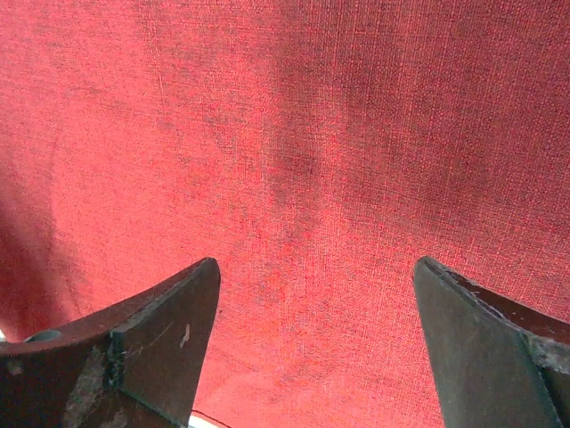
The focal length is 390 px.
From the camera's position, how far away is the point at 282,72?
168mm

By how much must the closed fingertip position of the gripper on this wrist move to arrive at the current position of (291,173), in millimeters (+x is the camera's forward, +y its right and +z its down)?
(39, -9, -40)

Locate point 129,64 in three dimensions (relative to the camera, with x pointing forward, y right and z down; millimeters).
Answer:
(209, -81, -78)

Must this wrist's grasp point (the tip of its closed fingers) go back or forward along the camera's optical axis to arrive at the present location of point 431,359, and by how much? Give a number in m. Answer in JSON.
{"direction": "back", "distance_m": 0.025}

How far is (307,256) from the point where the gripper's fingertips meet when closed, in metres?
0.055

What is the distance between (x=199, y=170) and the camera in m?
0.216

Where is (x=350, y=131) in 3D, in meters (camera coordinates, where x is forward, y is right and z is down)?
(0.164, 0.028, -0.035)

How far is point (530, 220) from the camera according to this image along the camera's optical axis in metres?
0.142

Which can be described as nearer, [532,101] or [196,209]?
[532,101]

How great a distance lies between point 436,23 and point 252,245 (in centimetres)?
14.1

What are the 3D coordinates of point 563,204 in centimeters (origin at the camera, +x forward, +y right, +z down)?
(13.5, 10.4, -0.4)

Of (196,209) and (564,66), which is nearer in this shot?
(564,66)

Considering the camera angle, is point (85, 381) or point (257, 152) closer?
point (85, 381)

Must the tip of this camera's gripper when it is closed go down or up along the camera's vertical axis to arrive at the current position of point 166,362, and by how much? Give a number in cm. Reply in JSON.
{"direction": "down", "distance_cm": 1.8}

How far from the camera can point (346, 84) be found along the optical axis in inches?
6.17

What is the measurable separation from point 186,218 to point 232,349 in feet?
0.326

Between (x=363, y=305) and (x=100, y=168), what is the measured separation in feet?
0.608

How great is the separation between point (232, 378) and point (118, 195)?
15.1 cm

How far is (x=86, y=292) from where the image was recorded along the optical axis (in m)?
0.332

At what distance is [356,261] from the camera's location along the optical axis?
0.190m

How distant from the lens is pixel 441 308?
113 mm

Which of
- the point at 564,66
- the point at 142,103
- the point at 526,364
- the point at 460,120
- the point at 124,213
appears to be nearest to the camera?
the point at 526,364

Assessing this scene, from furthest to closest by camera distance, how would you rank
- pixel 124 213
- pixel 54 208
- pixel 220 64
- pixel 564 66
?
pixel 54 208 > pixel 124 213 > pixel 220 64 > pixel 564 66

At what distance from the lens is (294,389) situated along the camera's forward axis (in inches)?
10.05

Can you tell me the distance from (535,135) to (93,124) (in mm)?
234

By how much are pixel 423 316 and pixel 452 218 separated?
4.7cm

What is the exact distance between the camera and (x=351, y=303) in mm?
202
